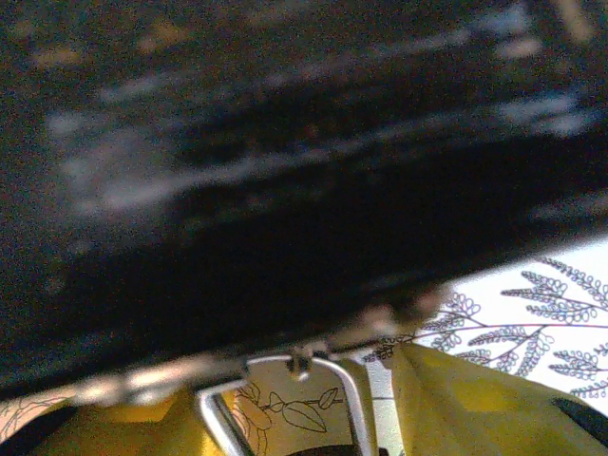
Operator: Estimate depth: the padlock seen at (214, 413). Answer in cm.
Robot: 7.5 cm
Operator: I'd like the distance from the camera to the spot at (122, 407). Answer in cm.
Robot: 6.8 cm
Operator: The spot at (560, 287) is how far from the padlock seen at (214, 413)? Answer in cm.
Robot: 9.5 cm
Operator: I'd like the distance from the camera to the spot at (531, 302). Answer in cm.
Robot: 10.0 cm
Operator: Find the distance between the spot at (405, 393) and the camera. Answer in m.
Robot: 0.083 m
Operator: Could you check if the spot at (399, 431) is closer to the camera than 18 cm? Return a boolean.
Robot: true
